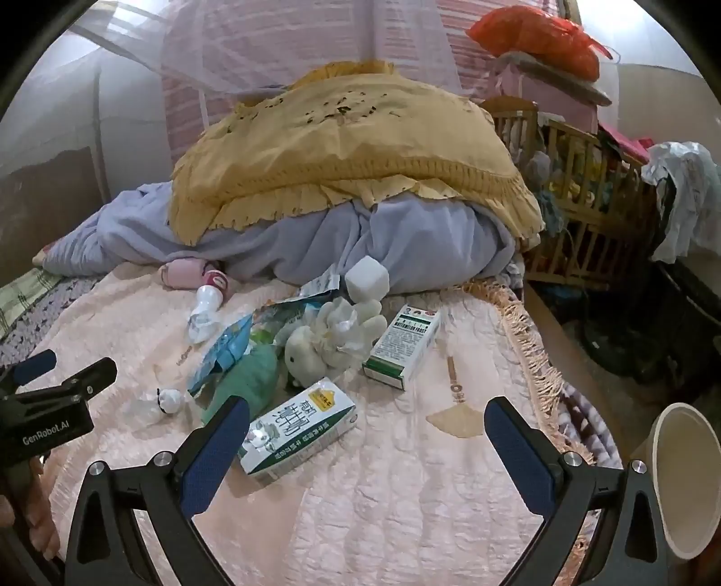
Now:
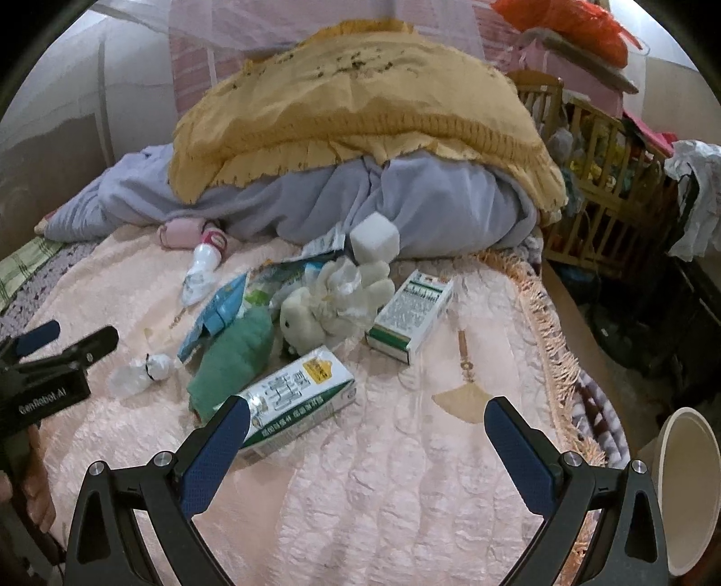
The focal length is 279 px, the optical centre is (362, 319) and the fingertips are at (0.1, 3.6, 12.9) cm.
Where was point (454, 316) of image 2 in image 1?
[443, 344]
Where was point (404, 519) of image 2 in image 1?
[408, 525]
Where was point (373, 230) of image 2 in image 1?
[365, 272]
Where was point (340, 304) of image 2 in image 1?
[339, 340]
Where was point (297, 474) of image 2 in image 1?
[308, 492]
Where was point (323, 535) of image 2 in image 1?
[335, 545]
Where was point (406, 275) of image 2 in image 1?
[396, 309]
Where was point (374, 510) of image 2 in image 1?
[380, 519]
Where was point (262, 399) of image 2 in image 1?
[273, 426]
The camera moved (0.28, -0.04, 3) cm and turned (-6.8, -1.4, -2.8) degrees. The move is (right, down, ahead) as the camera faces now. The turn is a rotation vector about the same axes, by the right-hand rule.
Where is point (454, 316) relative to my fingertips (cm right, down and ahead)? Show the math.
Match in image 1: (443, 344)
Lens distortion: small
Corrected for the turn = (443, 344) rotated by (6.8, 1.4, 2.8) degrees = (450, 315)
Disparity in x = 450 − 454 = -4 px, too small to triangulate
Depth ≈ 29.2 cm
Right of the camera ≈ 10.0 cm
Down from the camera ≈ -0.3 cm
From the fingertips = (right, down, depth) − fingertips = (10.0, -0.3, 29.2) − (0.1, 3.6, 12.9) = (9.9, -3.9, 16.3) cm
Would closing now pinch that exact spot? no
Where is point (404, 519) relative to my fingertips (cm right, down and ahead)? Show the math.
Match in image 1: (408, 525)
Lens distortion: too large to triangulate
Depth ≈ 15.8 cm
Right of the camera ≈ 2.9 cm
Down from the camera ≈ 14.1 cm
From the fingertips = (right, down, depth) − fingertips = (2.9, 14.1, 15.8) − (0.1, 3.6, 12.9) = (2.8, 10.5, 2.9) cm
Would closing now pinch that exact spot? no
